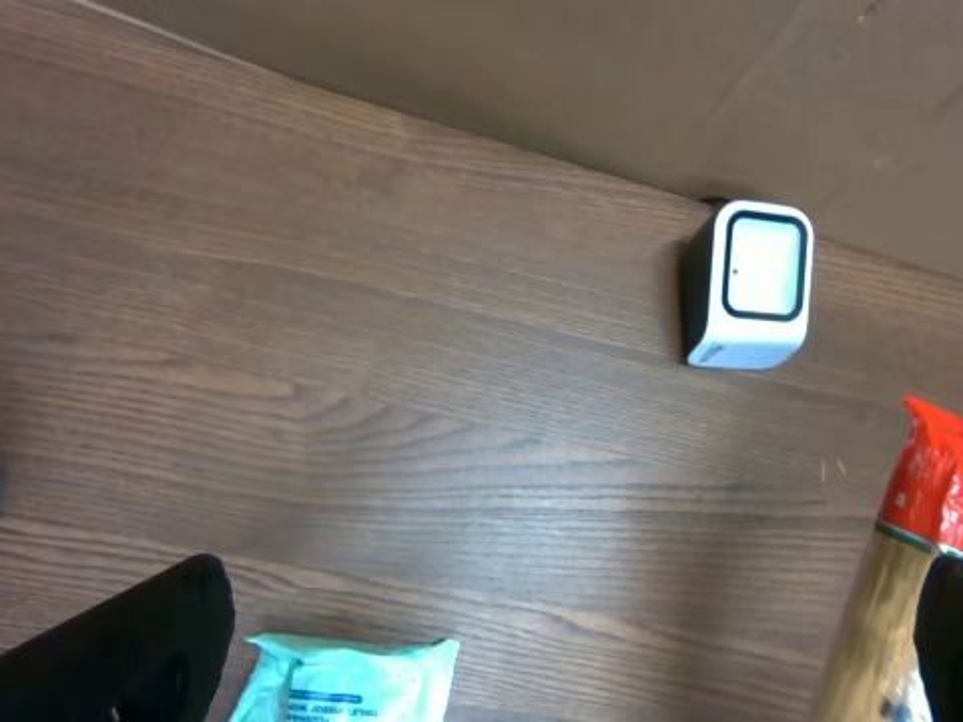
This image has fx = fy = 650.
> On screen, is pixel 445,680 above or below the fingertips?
Below
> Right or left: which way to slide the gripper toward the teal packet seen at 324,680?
Left
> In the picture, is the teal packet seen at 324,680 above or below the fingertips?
Below
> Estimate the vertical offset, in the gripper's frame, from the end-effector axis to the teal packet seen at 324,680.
28.4 cm down
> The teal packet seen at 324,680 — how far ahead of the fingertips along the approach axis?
20.4 cm
